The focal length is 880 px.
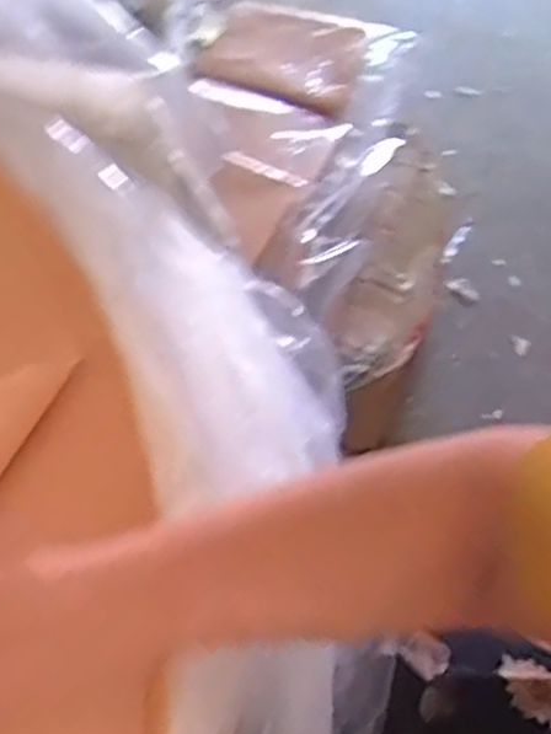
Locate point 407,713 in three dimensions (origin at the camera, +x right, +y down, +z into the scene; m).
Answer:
(0.071, 0.187, 0.508)

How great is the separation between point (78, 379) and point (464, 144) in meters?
1.104

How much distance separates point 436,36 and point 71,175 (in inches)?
44.97

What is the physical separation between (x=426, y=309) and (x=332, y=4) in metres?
1.068

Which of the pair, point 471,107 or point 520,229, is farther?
point 471,107

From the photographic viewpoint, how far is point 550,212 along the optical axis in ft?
4.462

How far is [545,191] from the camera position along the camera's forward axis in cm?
136.9

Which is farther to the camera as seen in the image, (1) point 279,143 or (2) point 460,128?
(2) point 460,128

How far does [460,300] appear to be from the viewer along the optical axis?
4.212ft

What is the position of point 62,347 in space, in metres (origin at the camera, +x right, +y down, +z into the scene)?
(-0.160, -0.015, 0.651)

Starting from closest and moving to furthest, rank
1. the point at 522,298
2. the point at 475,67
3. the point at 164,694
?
the point at 164,694 < the point at 522,298 < the point at 475,67

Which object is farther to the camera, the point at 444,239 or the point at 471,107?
the point at 471,107

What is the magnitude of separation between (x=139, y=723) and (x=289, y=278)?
1.925ft

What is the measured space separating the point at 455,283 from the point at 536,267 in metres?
0.126

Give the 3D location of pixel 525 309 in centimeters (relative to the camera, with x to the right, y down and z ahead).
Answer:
(34.1, -8.1, 122.5)

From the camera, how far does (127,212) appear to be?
20.31 inches

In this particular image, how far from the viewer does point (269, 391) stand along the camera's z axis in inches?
21.21

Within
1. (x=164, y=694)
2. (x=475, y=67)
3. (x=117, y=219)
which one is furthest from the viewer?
(x=475, y=67)

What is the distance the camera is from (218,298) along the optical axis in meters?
0.546

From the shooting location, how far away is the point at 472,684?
20.40 inches

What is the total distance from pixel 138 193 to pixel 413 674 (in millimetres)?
317

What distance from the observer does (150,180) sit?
1.756 ft

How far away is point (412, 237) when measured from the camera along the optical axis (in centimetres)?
118.6
